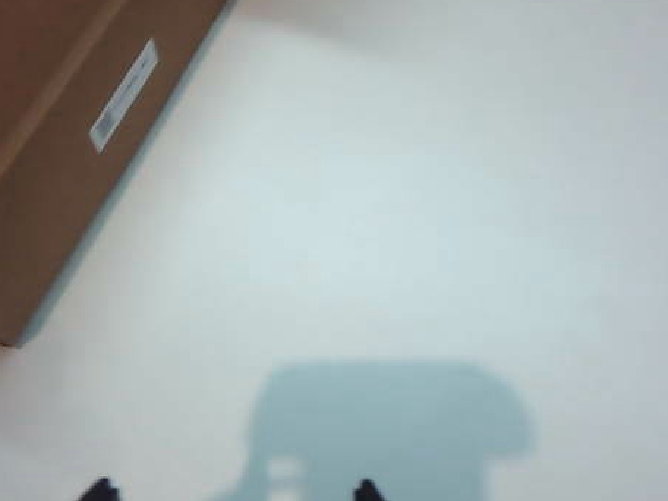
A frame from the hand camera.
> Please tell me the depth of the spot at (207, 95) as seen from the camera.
about 261 mm
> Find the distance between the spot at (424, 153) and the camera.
about 255 mm
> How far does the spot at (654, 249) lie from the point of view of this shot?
about 243 mm
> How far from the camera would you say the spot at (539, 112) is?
about 264 mm
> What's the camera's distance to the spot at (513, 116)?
about 263 mm
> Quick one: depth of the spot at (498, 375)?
about 222 mm
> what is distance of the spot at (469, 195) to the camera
about 248 mm
